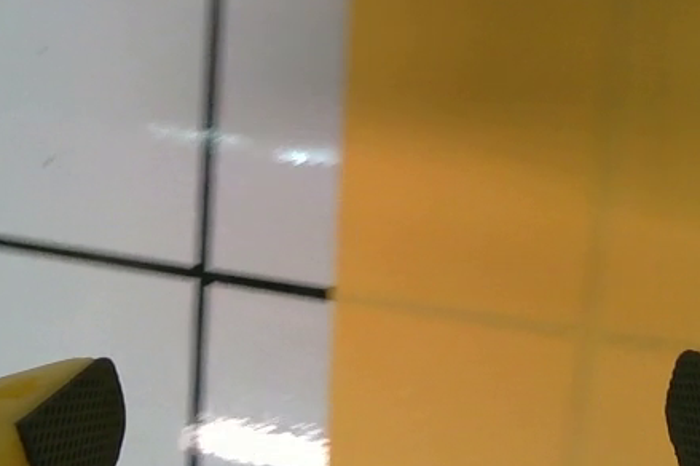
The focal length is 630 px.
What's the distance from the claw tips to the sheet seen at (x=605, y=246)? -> Approximately 2.8 inches
